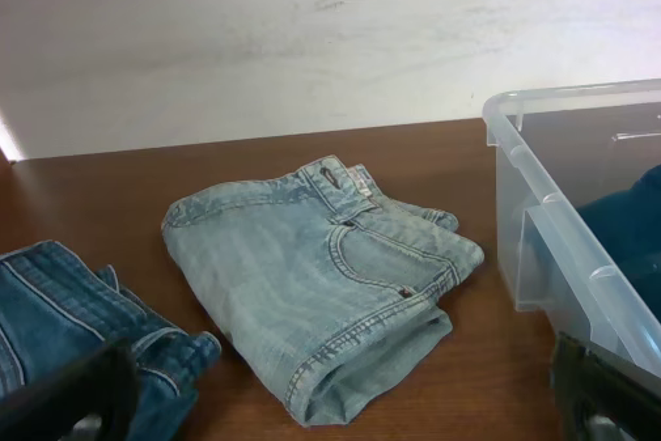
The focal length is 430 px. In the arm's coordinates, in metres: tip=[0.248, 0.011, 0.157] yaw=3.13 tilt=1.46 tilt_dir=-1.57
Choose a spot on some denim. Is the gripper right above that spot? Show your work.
Denim: pixel (321, 263)
Going straight down, the gripper lands: below the image
Offset right in the image ~ -0.035 m
Offset up in the image ~ 0.195 m
Image right, in the arm's axes = (cos(yaw), sin(yaw)) = (cos(3.13), sin(3.13)) = (-1.000, 0.012)
Image up, in the arm's axes = (-sin(yaw), cos(yaw)) = (-0.012, -1.000)
Move = offset right * image right + offset up * image up = -0.035 * (-1.000, 0.012) + 0.195 * (-0.012, -1.000) = (0.033, -0.195) m
New position = tip + move = (0.248, 0.011) + (0.033, -0.195) = (0.281, -0.184) m
Distance to move = sqrt(0.033**2 + (-0.195)**2) = 0.198 m
Lined up (within 0.02 m)? 0.198 >= 0.02, so no
